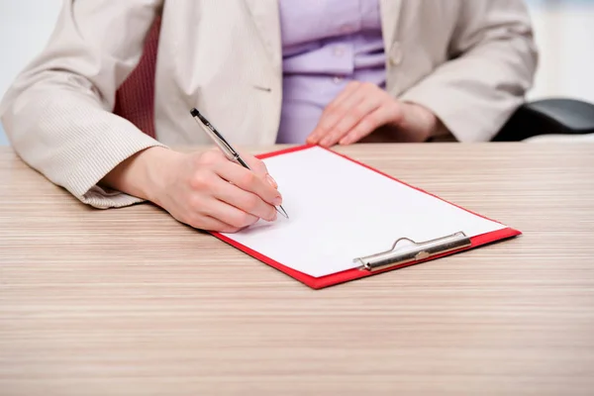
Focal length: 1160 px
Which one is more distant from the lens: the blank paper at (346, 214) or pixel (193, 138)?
pixel (193, 138)
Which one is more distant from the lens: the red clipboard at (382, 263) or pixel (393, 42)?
pixel (393, 42)
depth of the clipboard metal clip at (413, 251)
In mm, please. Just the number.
1045
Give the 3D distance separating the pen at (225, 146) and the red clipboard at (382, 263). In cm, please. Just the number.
20.9
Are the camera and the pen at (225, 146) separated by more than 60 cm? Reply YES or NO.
YES
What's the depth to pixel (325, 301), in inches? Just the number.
39.0
